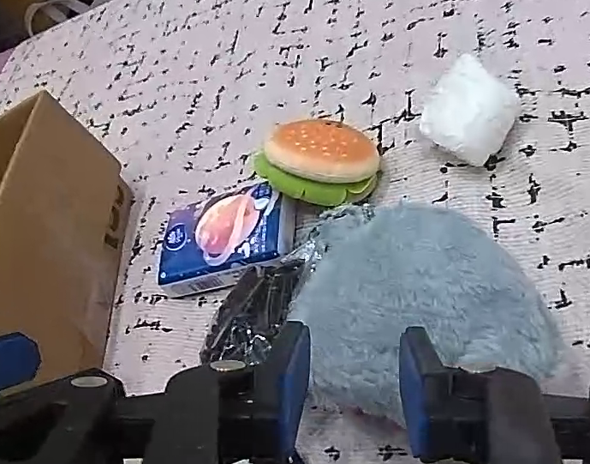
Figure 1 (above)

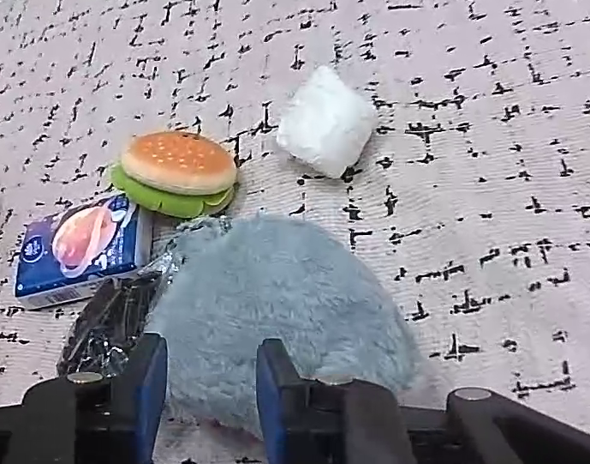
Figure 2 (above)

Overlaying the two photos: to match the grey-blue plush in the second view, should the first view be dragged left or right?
Left.
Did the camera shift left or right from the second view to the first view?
Left.
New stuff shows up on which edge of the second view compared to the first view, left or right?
Right.
